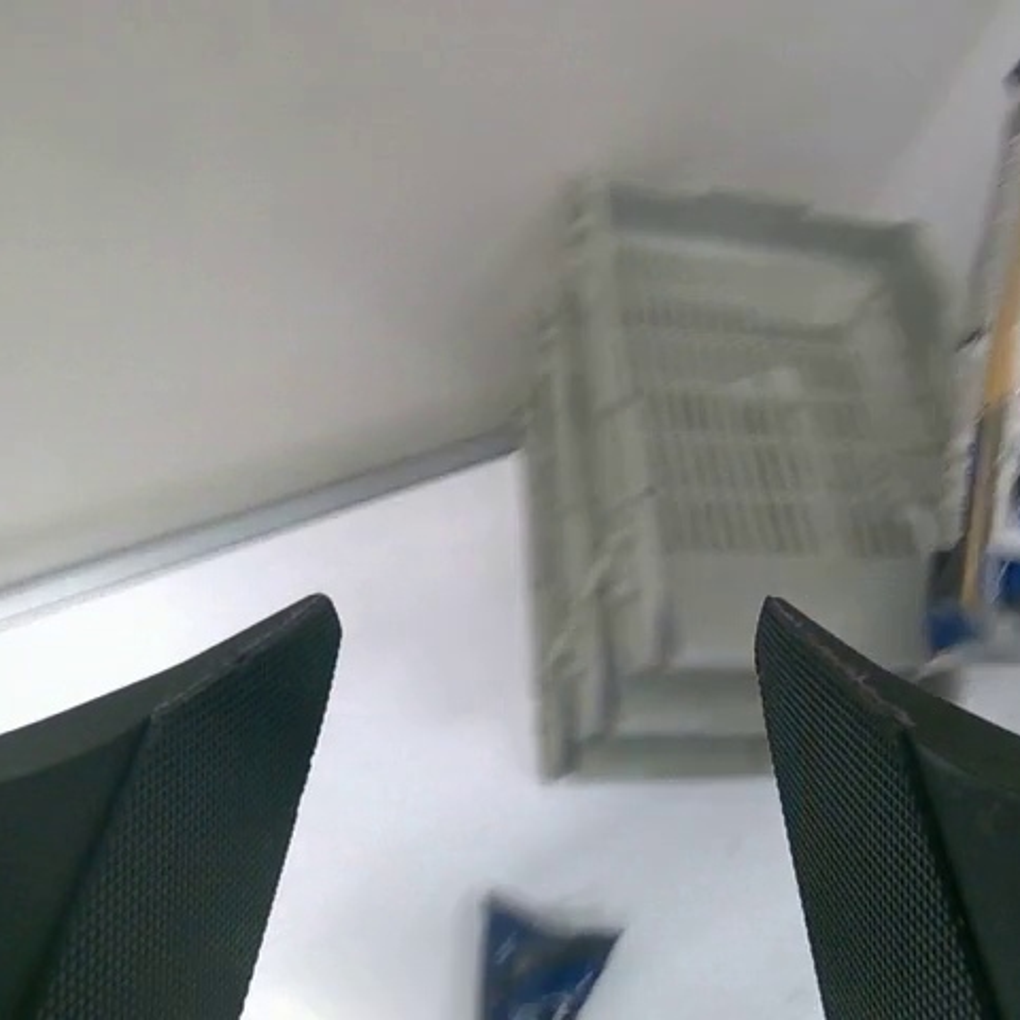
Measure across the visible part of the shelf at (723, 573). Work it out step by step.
True size ≈ 40.9 cm
Opposite edges: (705, 777), (758, 199)
Size in pixels = √((758 − 705)² + (777 − 199)²) = 580 px
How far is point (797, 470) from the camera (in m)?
0.49
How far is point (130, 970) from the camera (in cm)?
8.3
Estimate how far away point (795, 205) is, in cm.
57.8
